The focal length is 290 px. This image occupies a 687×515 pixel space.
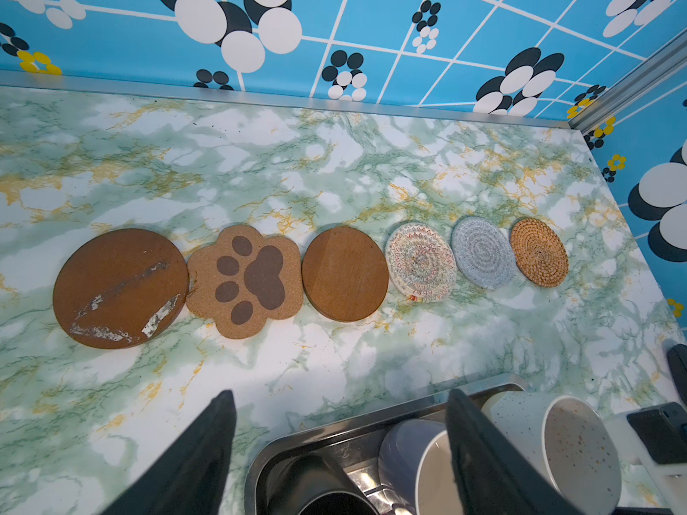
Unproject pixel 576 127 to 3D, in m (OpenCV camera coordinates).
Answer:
(0.532, -0.281, 0.663)

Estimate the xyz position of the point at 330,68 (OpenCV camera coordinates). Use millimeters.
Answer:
(-20, -267, 420)

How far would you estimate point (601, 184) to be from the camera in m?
0.593

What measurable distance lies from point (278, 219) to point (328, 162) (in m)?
0.111

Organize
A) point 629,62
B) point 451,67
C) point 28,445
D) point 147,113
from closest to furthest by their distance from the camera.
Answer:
point 28,445 < point 147,113 < point 451,67 < point 629,62

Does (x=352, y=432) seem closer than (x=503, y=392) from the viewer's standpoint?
Yes

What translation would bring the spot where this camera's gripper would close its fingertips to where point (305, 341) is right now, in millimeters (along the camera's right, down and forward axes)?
(-40, 41, 228)

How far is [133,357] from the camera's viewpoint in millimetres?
272

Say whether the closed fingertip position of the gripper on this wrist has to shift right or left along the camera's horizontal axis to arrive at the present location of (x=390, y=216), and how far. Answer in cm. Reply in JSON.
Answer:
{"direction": "right", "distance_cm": 7.0}

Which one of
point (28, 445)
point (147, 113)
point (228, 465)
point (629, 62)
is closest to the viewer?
point (228, 465)

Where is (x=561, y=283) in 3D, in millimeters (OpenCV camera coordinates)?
(345, 38, 471)

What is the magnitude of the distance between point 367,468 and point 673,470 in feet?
0.763

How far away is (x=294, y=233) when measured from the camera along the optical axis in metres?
0.359

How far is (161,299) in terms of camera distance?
0.934ft

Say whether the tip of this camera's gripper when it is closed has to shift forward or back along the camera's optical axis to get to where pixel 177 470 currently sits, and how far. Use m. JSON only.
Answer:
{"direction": "back", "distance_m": 0.033}

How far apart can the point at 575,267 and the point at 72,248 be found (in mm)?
689

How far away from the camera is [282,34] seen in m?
0.360

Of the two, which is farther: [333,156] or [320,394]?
[333,156]

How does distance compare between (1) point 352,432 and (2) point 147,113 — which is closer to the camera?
(1) point 352,432

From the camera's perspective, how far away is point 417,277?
0.387m

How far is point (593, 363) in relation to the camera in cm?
44.0

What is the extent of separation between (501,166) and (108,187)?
584 millimetres

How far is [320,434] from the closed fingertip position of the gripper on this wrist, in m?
0.230

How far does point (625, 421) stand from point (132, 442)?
1.317 feet

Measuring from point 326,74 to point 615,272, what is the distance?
58.3cm

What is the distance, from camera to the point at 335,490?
21.3 centimetres

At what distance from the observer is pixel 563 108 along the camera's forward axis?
62.9 centimetres
